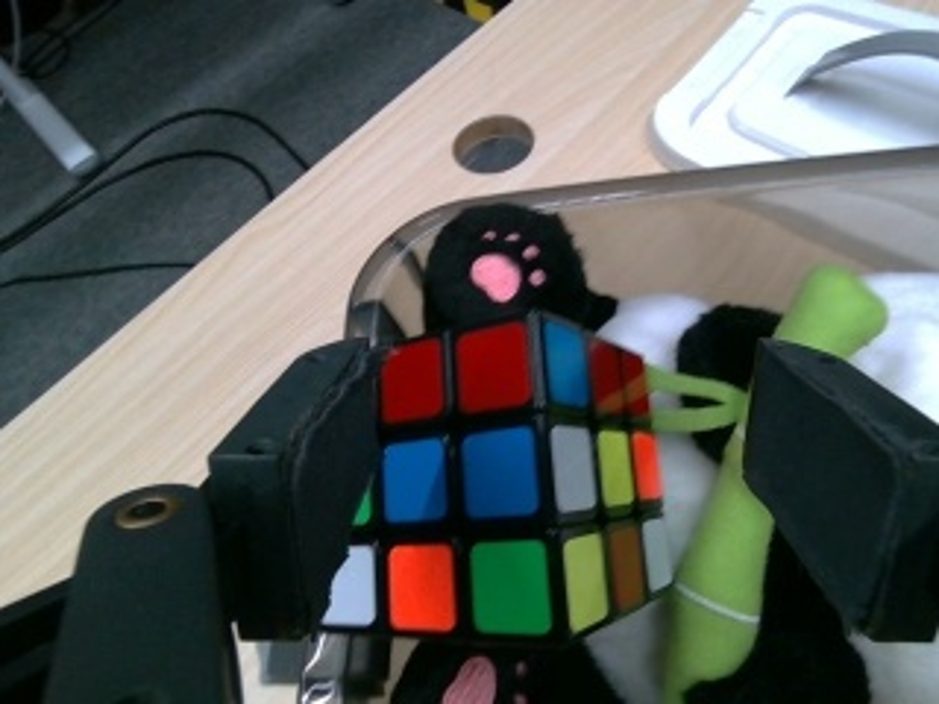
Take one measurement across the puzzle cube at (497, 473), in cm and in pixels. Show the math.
Actual size ≈ 5.5 cm
Endpoints: (497, 324), (497, 640)
Apparent size = 640 - 324 = 316 px
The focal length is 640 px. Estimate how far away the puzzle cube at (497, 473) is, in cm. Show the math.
Depth = focal length × actual size / apparent size = 640 × 5.5 / 316 = 11.1 cm
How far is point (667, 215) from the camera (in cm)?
18.3
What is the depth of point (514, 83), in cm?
40.9
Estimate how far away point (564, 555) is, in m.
0.106
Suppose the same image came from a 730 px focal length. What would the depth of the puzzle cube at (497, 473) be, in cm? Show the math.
Depth = focal length × actual size / apparent size = 730 × 5.5 / 316 = 12.7 cm
